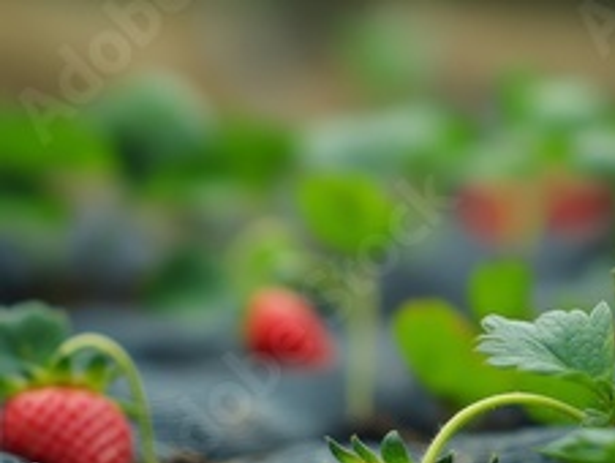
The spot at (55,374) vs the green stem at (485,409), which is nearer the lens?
The green stem at (485,409)

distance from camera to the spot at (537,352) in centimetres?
55.1 cm

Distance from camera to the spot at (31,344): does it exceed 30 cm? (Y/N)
Y

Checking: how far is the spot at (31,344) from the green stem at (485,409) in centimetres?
15.8 cm

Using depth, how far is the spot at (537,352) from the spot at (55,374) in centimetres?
17.3 cm

